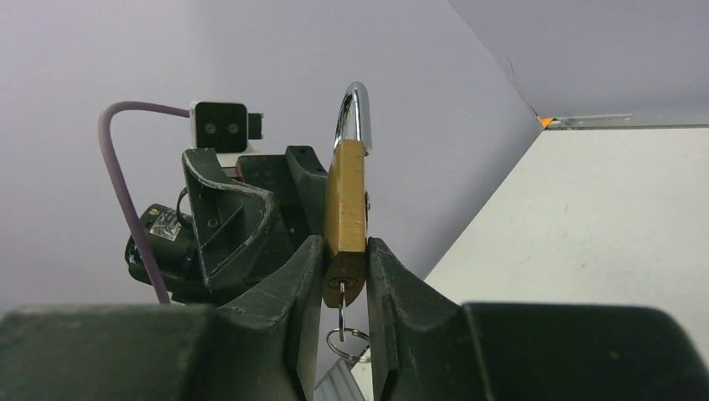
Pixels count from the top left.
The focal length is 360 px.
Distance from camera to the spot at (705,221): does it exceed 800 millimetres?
No.

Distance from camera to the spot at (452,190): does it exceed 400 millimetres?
Yes.

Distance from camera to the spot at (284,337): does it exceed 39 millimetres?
Yes.

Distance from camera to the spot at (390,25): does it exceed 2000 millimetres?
No.

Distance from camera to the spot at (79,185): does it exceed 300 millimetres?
Yes.

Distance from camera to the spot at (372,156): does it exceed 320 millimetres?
Yes.

